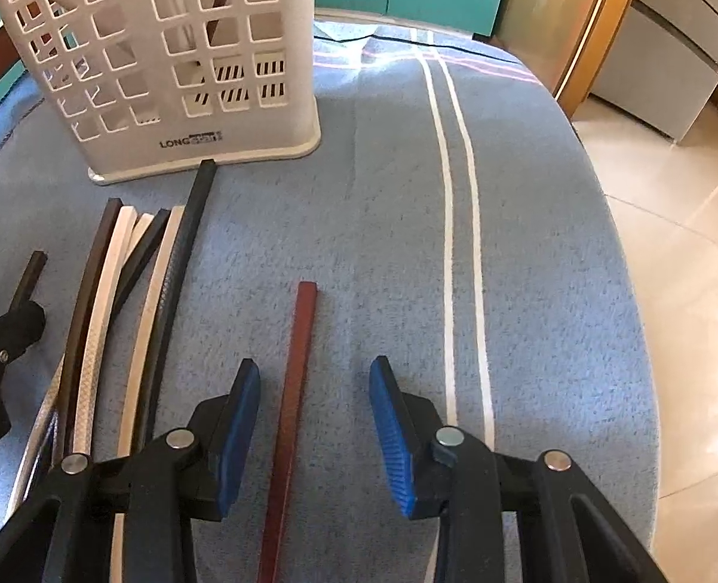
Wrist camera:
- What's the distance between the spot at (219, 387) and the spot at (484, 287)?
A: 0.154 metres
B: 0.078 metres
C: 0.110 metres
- C
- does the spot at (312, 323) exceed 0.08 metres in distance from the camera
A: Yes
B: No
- A
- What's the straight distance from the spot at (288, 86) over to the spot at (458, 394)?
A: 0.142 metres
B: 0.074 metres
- A
